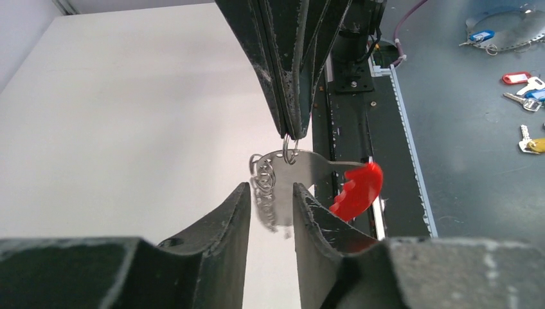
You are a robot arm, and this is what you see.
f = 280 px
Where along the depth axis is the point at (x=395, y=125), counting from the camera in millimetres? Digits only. 465
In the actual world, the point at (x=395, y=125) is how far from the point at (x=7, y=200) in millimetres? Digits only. 682
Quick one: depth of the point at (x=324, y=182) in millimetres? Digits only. 436
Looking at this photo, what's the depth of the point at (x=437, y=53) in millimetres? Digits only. 540
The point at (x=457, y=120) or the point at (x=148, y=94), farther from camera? point at (x=148, y=94)
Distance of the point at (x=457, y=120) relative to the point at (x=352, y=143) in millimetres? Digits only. 180
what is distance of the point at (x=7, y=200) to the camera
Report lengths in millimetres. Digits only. 478
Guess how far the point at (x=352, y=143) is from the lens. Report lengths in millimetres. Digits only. 459
